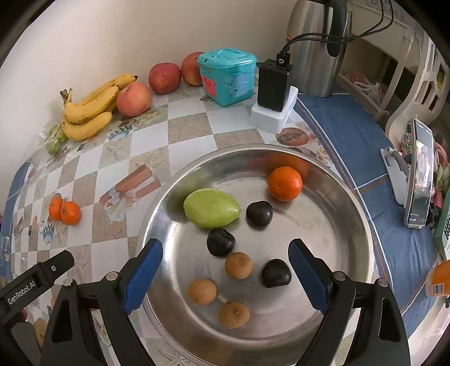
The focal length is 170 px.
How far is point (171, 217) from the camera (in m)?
0.173
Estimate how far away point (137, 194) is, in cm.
20.5
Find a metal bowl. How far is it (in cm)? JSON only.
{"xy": [327, 216], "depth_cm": 16.9}
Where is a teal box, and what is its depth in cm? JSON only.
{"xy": [227, 70], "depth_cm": 20.6}
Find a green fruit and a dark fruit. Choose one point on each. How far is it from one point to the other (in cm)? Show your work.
Green fruit: at (208, 207), depth ~ 15.6 cm
Dark fruit: at (221, 241), depth ~ 15.3 cm
Difference across the image ~ 3.3 cm
Depth difference = 15.6 - 15.3 = 0.3 cm
Total distance = sqrt(difference across the image**2 + depth difference**2) = sqrt(3.3**2 + 0.3**2) = 3.3 cm
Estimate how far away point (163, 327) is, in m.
0.110
